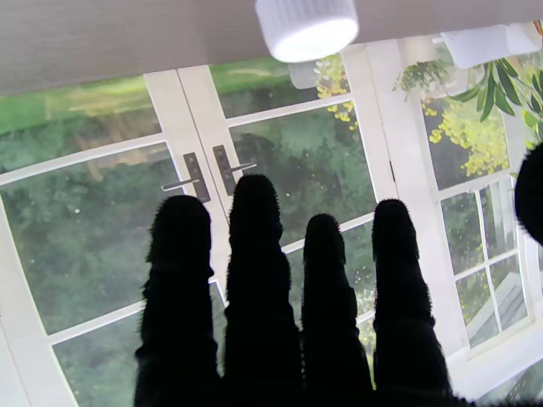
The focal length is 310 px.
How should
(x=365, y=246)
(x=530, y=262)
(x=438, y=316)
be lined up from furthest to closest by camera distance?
(x=530, y=262), (x=438, y=316), (x=365, y=246)

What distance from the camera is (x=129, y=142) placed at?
0.440 metres

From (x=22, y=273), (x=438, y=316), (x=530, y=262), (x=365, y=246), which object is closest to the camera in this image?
(x=22, y=273)

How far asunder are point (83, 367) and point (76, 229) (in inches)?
7.33

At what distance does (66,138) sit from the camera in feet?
1.411

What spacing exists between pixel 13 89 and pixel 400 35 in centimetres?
54.5

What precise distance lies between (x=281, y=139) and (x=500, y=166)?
462 mm

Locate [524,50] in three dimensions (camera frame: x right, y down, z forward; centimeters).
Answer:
(54.1, -33.2, 59.0)

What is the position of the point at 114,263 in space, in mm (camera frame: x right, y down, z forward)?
(-208, 80, 447)

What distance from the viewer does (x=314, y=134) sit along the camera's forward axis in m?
0.491

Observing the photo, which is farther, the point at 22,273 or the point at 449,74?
the point at 449,74

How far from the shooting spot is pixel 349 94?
0.497 metres

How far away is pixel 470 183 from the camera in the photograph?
0.564 m

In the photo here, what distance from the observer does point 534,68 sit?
600mm

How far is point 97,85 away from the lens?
1.404 feet

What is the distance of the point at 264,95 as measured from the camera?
0.469 meters

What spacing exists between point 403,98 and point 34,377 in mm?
680

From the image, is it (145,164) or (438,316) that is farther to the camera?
(438,316)

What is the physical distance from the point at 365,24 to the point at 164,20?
27.3 centimetres

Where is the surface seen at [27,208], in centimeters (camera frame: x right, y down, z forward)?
(-30.3, 0.6, 43.0)

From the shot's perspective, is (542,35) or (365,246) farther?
(542,35)

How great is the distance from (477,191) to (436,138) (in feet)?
0.489

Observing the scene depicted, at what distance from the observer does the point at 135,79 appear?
0.434 metres
